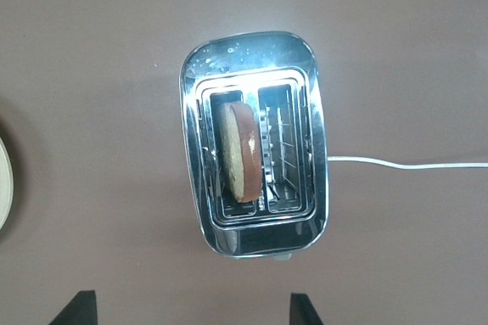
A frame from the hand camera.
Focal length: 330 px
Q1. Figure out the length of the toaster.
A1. Roughly 24.8 cm

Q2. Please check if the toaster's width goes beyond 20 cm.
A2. No

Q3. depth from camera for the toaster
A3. Roughly 34.7 cm

